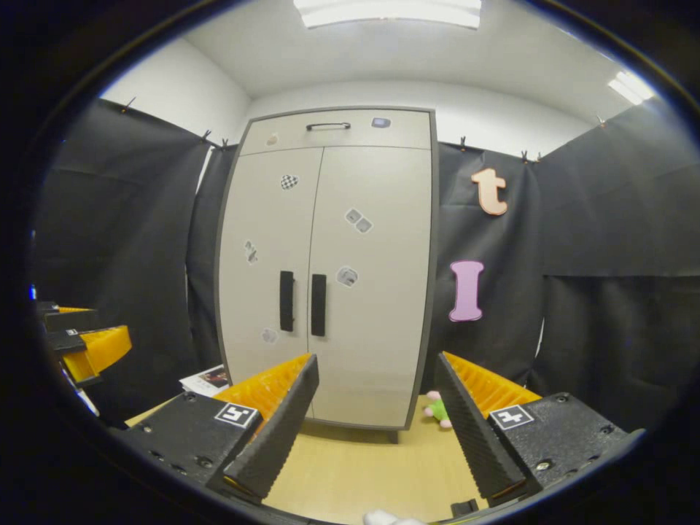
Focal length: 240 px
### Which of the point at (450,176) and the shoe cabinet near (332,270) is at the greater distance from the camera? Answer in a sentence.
Between the point at (450,176) and the shoe cabinet near (332,270), the more distant from the lens is the point at (450,176).

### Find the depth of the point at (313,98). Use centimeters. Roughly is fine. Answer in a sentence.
From the viewpoint of this photo, the point at (313,98) is 122 cm away.

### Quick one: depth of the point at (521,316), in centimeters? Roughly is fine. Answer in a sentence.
Judging by eye, the point at (521,316) is 91 cm from the camera.

